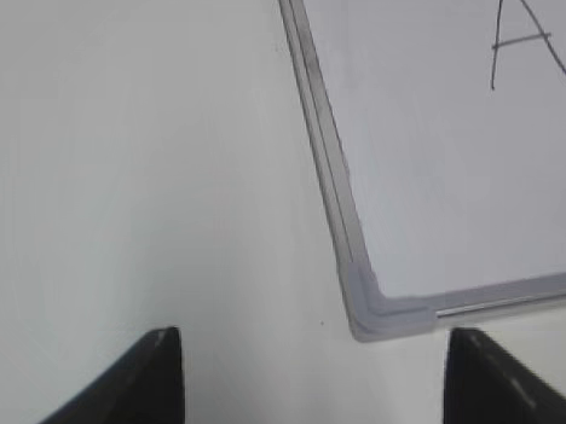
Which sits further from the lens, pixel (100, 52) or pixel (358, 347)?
Pixel (100, 52)
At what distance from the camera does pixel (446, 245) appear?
37 cm
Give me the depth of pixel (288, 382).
34 cm
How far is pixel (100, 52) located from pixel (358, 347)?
32 cm
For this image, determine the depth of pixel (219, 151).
43 cm
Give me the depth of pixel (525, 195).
38 cm
